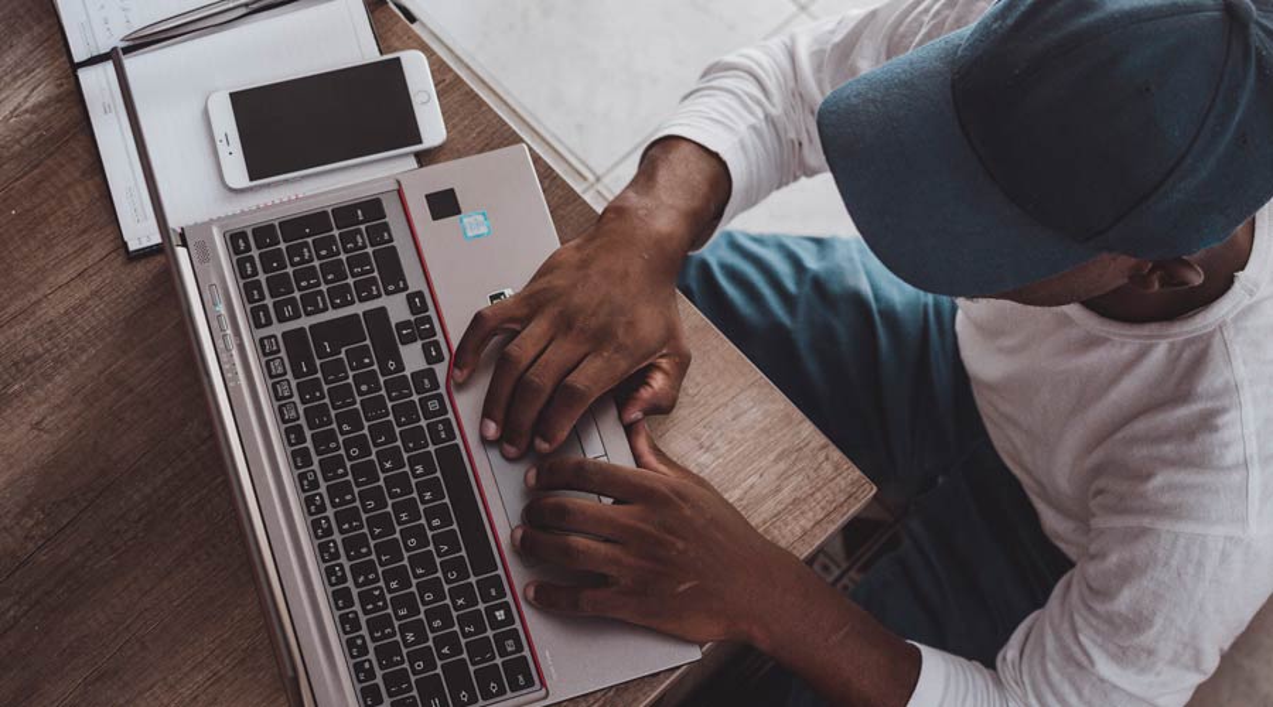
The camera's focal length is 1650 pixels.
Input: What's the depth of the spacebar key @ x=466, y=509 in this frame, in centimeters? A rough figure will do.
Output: Roughly 103 centimeters.
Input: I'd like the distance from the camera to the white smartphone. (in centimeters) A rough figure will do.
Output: Roughly 111 centimeters.
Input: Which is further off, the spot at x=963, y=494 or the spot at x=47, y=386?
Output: The spot at x=963, y=494.
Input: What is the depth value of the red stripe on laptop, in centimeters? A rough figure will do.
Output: Roughly 105 centimeters.
